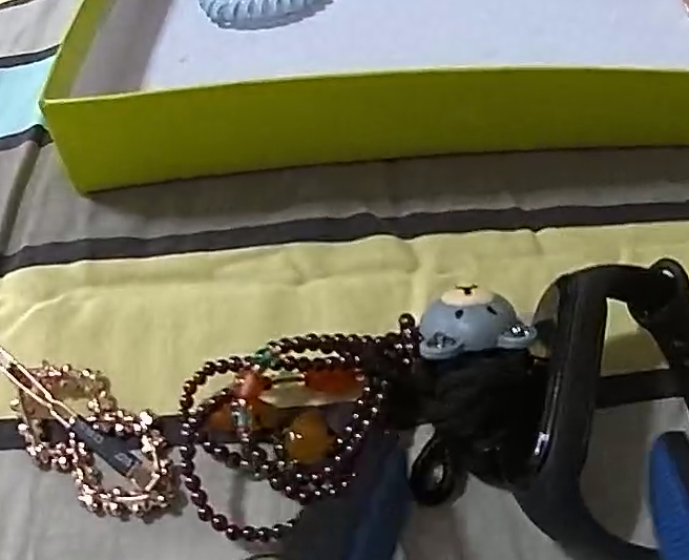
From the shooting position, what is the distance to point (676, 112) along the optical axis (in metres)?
0.164

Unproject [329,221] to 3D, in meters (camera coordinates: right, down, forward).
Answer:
(-0.004, -0.015, 0.171)

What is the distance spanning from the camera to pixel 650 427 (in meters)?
0.131

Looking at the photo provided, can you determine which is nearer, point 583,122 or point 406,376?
point 406,376

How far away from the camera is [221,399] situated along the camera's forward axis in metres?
0.135

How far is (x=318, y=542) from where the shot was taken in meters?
0.088

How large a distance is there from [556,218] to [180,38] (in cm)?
14.9

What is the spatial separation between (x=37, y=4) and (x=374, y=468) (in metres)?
0.264

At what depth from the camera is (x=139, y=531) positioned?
0.421 feet

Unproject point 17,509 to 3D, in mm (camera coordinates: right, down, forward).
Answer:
(-80, 51, 132)

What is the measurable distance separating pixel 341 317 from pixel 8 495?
94 mm

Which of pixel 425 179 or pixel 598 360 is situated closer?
pixel 598 360

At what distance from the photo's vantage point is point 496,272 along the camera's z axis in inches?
6.21

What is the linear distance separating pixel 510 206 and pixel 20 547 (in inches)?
5.98

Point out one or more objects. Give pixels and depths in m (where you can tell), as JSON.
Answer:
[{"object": "dark bead necklace", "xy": [287, 432]}, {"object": "gold hair clip", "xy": [89, 438], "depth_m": 0.140}, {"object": "black wristband", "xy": [641, 401], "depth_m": 0.134}, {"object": "lime-green tray", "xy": [471, 110], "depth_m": 0.163}, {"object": "blue bear hair tie", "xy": [467, 328]}]

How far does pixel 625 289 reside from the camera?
12.2 cm

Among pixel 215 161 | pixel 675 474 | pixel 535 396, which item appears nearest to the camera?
pixel 675 474

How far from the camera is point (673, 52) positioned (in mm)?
206
